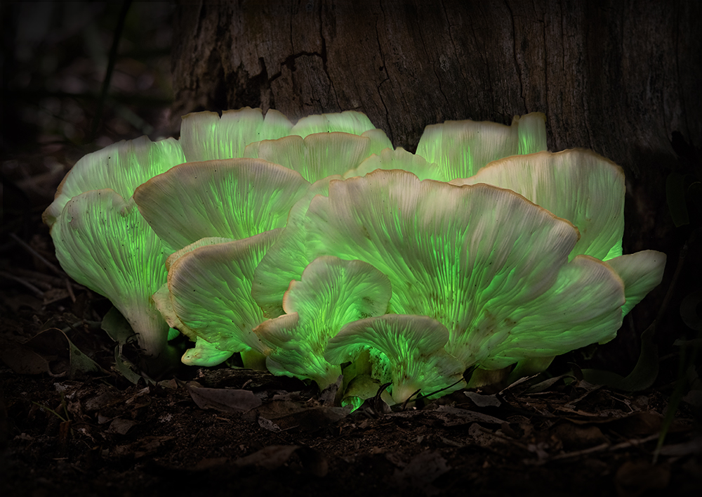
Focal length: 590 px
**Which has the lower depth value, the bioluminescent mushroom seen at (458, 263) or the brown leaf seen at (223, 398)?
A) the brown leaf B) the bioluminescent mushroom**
B) the bioluminescent mushroom

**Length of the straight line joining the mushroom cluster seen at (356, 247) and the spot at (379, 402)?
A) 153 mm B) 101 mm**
B) 101 mm

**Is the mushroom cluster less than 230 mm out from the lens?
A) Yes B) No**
B) No

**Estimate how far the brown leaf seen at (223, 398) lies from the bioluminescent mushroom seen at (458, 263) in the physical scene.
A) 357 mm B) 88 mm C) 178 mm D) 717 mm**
C) 178 mm

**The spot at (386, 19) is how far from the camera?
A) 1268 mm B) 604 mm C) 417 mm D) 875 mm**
C) 417 mm

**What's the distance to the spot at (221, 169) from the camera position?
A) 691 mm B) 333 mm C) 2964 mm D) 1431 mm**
B) 333 mm

